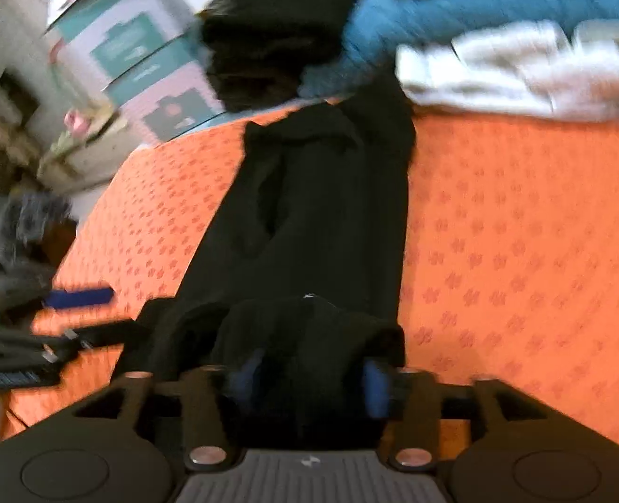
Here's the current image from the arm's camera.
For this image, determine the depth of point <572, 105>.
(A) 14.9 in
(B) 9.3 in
B
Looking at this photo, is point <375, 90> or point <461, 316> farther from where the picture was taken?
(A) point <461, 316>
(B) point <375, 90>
B
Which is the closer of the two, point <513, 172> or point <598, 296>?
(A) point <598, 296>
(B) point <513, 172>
A
